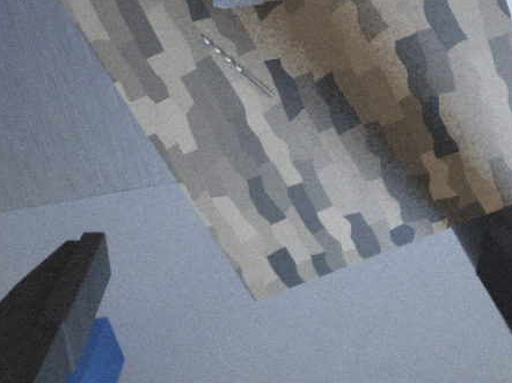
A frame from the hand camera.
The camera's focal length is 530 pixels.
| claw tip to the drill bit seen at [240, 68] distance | 23.3 centimeters |
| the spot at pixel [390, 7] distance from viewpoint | 32.5 centimeters |
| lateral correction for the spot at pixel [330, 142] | right |
